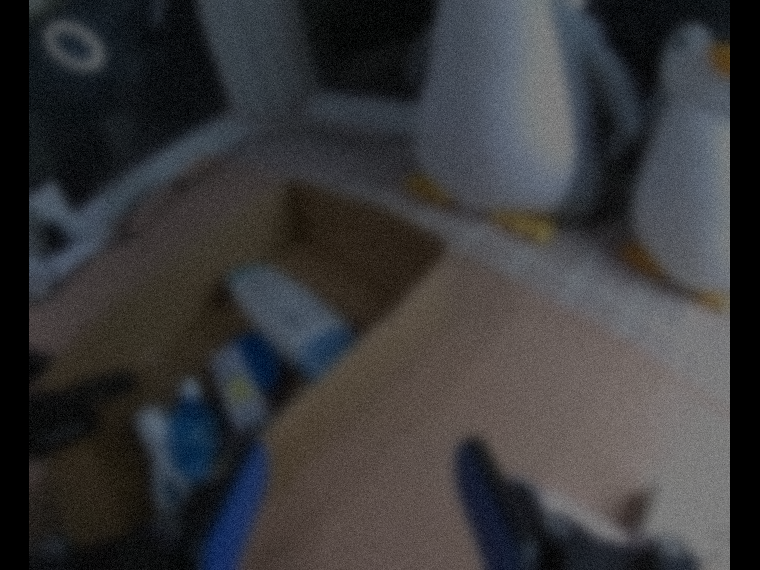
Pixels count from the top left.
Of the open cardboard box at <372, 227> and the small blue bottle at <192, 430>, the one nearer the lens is the small blue bottle.
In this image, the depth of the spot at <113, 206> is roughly 0.485 meters.
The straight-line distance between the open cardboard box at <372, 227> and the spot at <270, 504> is 0.190 meters.
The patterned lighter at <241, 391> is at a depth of 0.219 meters.
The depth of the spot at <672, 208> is 0.233 meters.
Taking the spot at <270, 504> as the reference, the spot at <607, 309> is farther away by 0.068 meters.
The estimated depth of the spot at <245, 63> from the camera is 0.549 meters.
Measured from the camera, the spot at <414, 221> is 0.363 meters away.
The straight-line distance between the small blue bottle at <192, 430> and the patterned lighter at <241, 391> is 0.040 meters.
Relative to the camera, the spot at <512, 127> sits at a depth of 0.276 meters.
